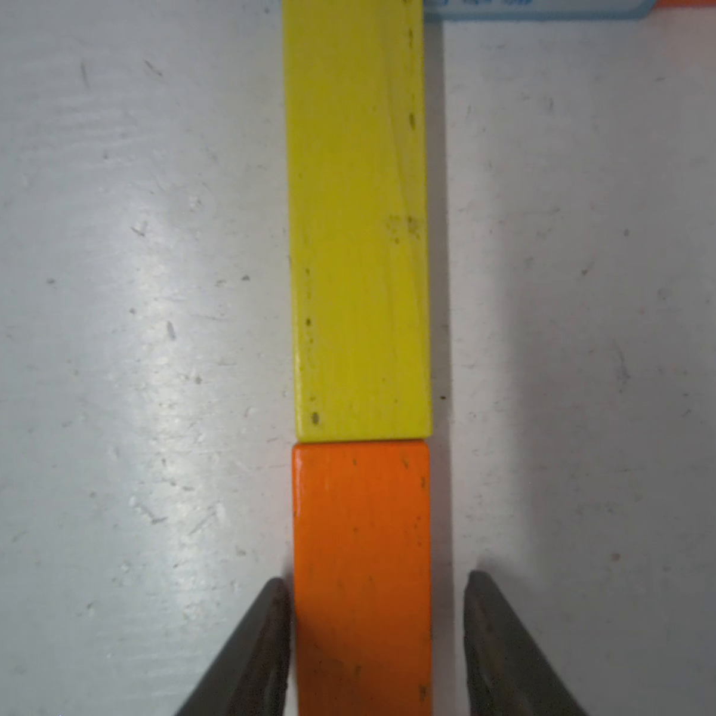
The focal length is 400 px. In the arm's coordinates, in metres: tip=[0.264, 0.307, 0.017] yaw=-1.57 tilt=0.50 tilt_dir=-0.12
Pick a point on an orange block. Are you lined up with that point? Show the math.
Orange block: pixel (360, 526)
Going straight down, the gripper lands at: (366, 603)
Error right in the image ~ -0.003 m
Error up in the image ~ 0.021 m
Image right, in the arm's axes = (cos(yaw), sin(yaw)) = (cos(-1.57), sin(-1.57)) = (0.001, -1.000)
Image up, in the arm's axes = (-sin(yaw), cos(yaw)) = (1.000, 0.001)
Move = error right * image right + error up * image up = -0.003 * (0.001, -1.000) + 0.021 * (1.000, 0.001) = (0.021, 0.003) m
New position = tip + move = (0.264, 0.307) + (0.021, 0.003) = (0.285, 0.310) m
Length of the move = sqrt(0.021**2 + 0.003**2) = 0.021 m
Lined up (within 0.02 m)? 0.021 >= 0.02, so no
